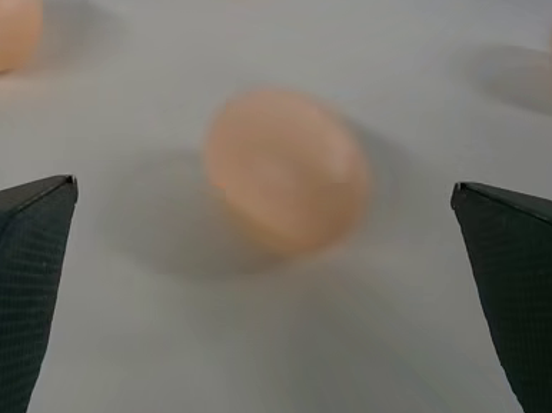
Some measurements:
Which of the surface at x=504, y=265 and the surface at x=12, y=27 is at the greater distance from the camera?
The surface at x=12, y=27.
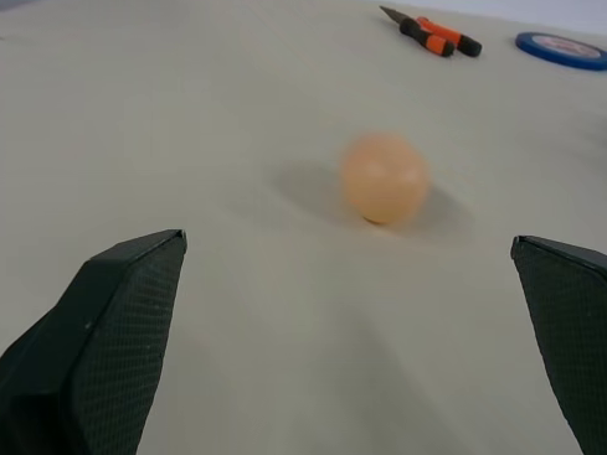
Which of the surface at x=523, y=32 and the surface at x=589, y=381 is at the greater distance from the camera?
The surface at x=523, y=32.
